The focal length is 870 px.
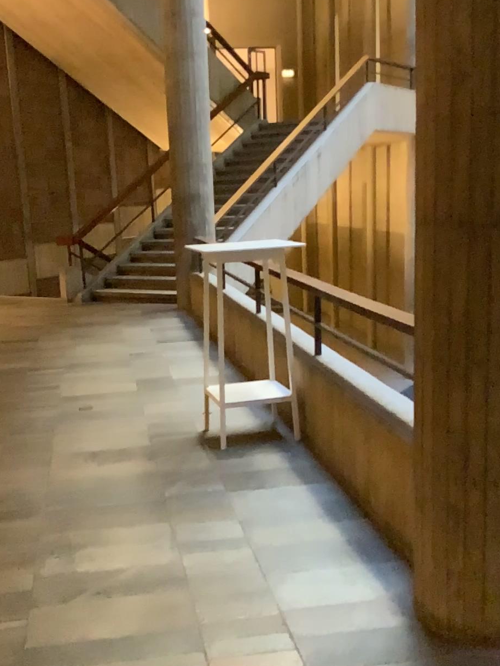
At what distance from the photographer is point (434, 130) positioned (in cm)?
269

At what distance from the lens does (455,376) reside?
9.01 ft

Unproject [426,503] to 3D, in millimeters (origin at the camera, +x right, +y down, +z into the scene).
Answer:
(600, 582, 2949)

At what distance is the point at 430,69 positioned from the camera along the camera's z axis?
2.66 m

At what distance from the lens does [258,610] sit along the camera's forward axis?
123 inches

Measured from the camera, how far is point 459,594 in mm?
2857

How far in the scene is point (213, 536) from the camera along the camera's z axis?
3796 millimetres

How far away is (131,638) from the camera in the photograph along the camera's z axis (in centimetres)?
293

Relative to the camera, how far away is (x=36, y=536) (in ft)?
12.6

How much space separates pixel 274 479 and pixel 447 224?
7.22 ft

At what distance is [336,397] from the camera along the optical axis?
4.43 m

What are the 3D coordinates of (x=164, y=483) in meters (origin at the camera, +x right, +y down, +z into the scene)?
(-0.45, 0.78, 4.48)

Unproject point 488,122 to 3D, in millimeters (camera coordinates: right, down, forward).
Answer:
(692, -611, 2572)
